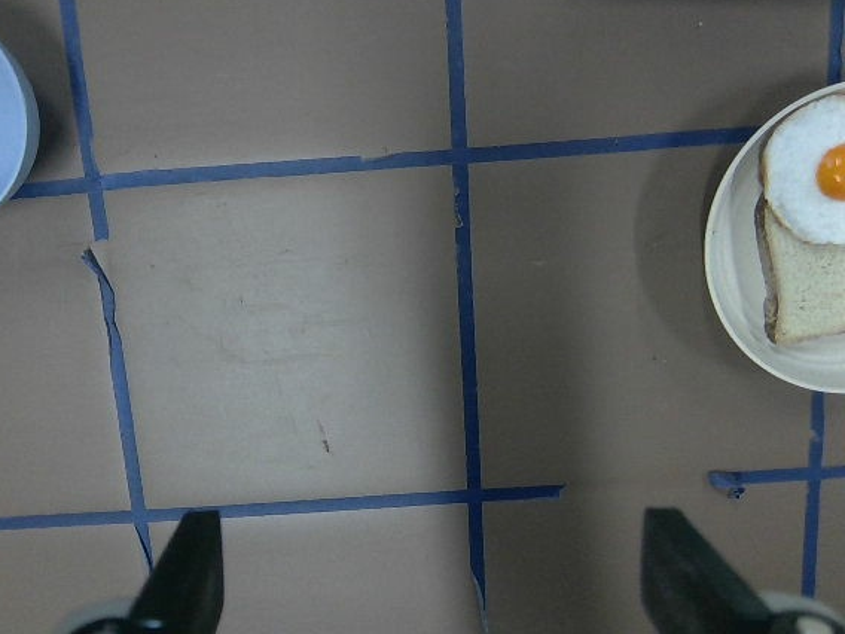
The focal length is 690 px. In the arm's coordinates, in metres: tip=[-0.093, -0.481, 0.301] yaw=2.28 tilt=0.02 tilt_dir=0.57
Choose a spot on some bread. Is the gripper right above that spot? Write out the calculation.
Bread: pixel (804, 273)
Where the gripper would land: (395, 302)
Offset right in the image ≈ 0.260 m
Offset up in the image ≈ 0.018 m
Image right, in the arm's axes = (cos(yaw), sin(yaw)) = (cos(2.28), sin(2.28)) = (-0.651, 0.759)
Image up, in the arm's axes = (-sin(yaw), cos(yaw)) = (-0.759, -0.651)
Move = offset right × image right + offset up × image up = 0.260 × (-0.651, 0.759) + 0.018 × (-0.759, -0.651) = (-0.183, 0.186) m
Goal = tip + move = (-0.093, -0.481) + (-0.183, 0.186) = (-0.276, -0.295) m
Distance to move = √((-0.183)² + 0.186²) = 0.261 m
Lined up (within 0.02 m)? 0.261 ≥ 0.02, so no
